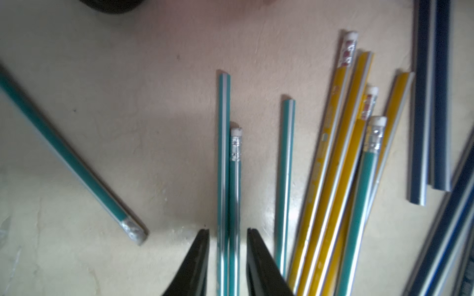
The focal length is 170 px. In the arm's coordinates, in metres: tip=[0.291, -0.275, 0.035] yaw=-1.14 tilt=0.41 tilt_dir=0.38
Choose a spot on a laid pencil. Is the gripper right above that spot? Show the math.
Laid pencil: pixel (349, 41)
Going straight down, the gripper lands at: (230, 225)
Offset right in the picture ≈ 0.069 m
Offset up in the picture ≈ 0.106 m
Picture right, in the arm's axes = (cos(yaw), sin(yaw)) = (cos(-1.14), sin(-1.14)) = (0.418, -0.909)
Picture up, in the arm's axes = (-sin(yaw), cos(yaw)) = (0.909, 0.418)
Move = offset right × picture right + offset up × picture up = 0.069 × (0.418, -0.909) + 0.106 × (0.909, 0.418) = (0.125, -0.018) m
New position = tip + move = (0.291, -0.275) + (0.125, -0.018) = (0.416, -0.293) m
Distance to move = √(0.125² + (-0.018)²) = 0.126 m
Lined up (within 0.02 m)? 0.126 ≥ 0.02, so no
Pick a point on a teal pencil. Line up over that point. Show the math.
Teal pencil: pixel (374, 135)
Going straight down, the gripper lands at: (230, 225)
Offset right in the picture ≈ 0.084 m
Offset up in the picture ≈ 0.055 m
Picture right, in the arm's axes = (cos(yaw), sin(yaw)) = (cos(-1.14), sin(-1.14)) = (0.418, -0.909)
Picture up, in the arm's axes = (-sin(yaw), cos(yaw)) = (0.909, 0.418)
Move = offset right × picture right + offset up × picture up = 0.084 × (0.418, -0.909) + 0.055 × (0.909, 0.418) = (0.085, -0.053) m
New position = tip + move = (0.291, -0.275) + (0.085, -0.053) = (0.376, -0.328) m
Distance to move = √(0.085² + (-0.053)²) = 0.100 m
Lined up before moving (within 0.02 m)? 0.100 ≥ 0.02, so no
